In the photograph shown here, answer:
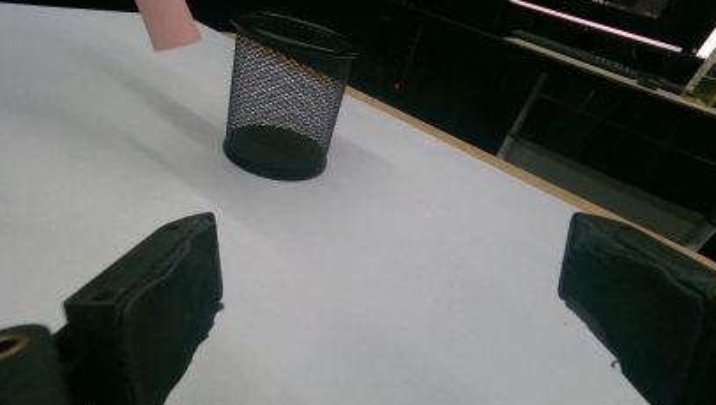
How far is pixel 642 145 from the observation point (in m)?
1.431

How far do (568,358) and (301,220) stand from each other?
174mm

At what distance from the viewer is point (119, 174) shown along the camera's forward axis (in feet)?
0.778

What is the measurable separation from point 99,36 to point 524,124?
1529mm

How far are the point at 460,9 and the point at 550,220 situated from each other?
4.706 ft

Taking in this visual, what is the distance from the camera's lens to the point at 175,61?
43.6cm

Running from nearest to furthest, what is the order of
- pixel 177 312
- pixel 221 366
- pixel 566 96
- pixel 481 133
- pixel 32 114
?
pixel 177 312, pixel 221 366, pixel 32 114, pixel 566 96, pixel 481 133

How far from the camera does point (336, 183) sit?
0.302m

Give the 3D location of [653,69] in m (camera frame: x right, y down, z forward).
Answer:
(1.003, -0.451, 1.296)

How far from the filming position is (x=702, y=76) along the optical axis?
42.08 inches

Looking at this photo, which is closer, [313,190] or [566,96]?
[313,190]

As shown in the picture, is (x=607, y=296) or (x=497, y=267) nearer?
(x=607, y=296)

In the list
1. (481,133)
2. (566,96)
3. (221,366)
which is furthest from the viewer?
(481,133)

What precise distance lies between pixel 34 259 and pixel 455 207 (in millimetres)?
273

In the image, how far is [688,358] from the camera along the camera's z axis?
0.059m

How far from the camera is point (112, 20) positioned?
49.1cm

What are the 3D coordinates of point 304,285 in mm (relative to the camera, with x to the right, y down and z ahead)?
(-28, 44, 202)

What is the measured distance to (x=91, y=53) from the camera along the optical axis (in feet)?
1.249

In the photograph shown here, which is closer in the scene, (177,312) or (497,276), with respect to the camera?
(177,312)

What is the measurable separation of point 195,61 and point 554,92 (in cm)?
147.3

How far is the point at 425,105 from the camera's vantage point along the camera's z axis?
5.935ft

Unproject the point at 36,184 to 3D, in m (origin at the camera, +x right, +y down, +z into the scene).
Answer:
(-0.176, -0.010, 0.209)

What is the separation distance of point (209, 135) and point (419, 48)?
1621mm
